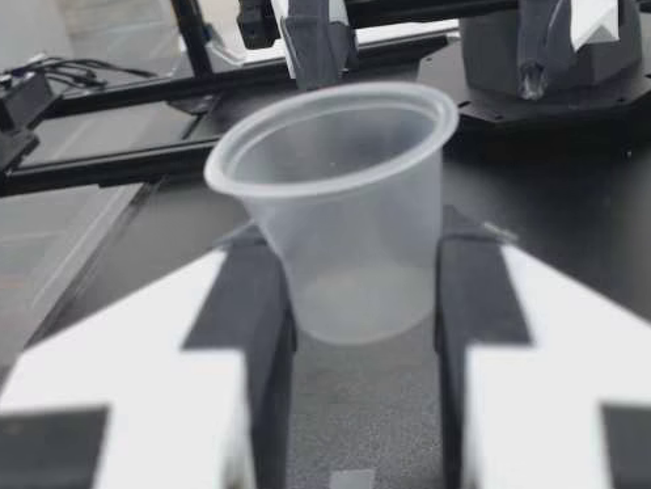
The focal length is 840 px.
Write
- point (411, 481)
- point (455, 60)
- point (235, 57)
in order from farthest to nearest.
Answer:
1. point (235, 57)
2. point (455, 60)
3. point (411, 481)

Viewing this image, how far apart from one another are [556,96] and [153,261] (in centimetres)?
28.9

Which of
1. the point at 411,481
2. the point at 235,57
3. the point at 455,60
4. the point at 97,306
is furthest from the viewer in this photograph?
the point at 235,57

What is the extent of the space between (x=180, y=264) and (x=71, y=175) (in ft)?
0.728

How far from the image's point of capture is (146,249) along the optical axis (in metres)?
0.573

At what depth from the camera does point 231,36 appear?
0.852m

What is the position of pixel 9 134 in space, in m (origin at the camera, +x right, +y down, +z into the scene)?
(-0.292, -0.102, 0.781)

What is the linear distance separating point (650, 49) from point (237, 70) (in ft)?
1.320

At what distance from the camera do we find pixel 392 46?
76.9cm

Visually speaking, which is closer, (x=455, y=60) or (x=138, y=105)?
(x=455, y=60)

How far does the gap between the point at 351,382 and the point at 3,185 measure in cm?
45.7

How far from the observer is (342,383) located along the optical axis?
401mm

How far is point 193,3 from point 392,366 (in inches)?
20.34

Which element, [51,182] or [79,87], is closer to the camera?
[51,182]

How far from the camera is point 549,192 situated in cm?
49.8

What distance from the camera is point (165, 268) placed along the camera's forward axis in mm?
544

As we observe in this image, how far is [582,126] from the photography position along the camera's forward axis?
0.557m

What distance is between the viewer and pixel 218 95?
0.833m

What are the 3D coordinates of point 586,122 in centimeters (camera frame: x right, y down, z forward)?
(17.0, -8.0, 53.9)

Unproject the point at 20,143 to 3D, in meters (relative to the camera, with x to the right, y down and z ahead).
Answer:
(-0.276, -0.091, 0.764)

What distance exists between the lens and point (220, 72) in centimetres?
82.7

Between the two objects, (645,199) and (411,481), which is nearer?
(411,481)

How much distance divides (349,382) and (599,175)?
213 mm
